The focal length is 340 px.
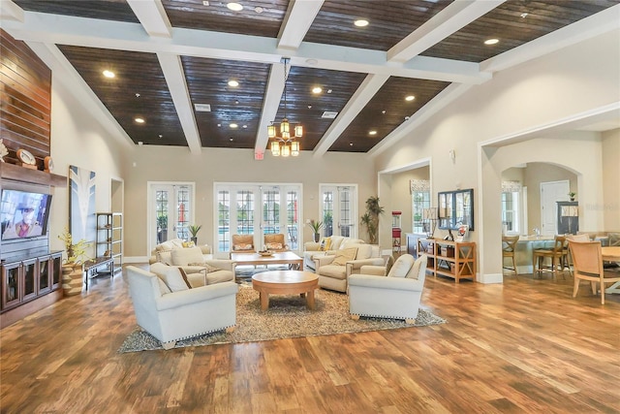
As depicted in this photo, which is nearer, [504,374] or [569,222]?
[504,374]

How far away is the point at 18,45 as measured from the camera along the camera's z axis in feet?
15.8

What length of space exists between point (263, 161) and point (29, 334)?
292 inches

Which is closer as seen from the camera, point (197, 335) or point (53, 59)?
point (197, 335)

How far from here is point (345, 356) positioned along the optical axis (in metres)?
3.26

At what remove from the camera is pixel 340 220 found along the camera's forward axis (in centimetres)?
1120

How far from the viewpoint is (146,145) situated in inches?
386

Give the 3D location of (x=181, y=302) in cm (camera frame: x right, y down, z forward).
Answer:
(-132, 98, 347)

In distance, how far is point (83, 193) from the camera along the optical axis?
6.81m

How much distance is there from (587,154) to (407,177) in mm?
5448

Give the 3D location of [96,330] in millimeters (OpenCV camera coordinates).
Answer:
(-2564, 1477, 4051)

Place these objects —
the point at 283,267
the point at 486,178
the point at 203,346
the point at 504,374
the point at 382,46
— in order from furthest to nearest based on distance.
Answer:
the point at 283,267 → the point at 486,178 → the point at 382,46 → the point at 203,346 → the point at 504,374

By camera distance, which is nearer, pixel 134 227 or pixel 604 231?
pixel 604 231

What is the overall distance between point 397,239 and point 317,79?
7.14 meters

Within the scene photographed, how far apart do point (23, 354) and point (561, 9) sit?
730 cm

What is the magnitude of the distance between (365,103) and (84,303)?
6.25 metres

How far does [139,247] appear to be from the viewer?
385 inches

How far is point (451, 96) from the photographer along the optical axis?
704 centimetres

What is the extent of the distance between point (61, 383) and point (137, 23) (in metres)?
4.40

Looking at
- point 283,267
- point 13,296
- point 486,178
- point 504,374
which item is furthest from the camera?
point 283,267

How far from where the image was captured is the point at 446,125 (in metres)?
7.45

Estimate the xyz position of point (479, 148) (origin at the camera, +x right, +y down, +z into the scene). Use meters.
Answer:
(3.27, -1.12, 6.53)

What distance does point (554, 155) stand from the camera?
728 cm
